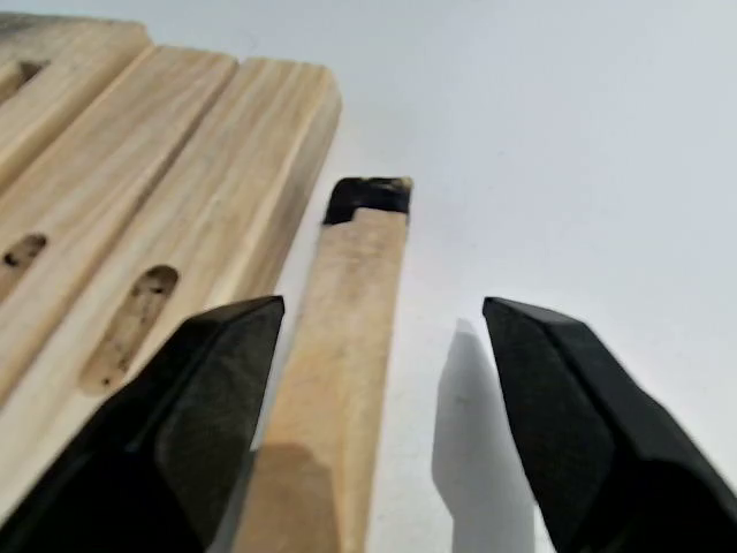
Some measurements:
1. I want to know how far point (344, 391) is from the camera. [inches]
about 3.2 in
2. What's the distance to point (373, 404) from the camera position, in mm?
about 82 mm
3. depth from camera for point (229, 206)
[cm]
about 10.8 cm
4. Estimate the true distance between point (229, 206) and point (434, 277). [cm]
about 6.8 cm
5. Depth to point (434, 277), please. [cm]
about 11.4 cm
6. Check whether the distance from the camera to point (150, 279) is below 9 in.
yes
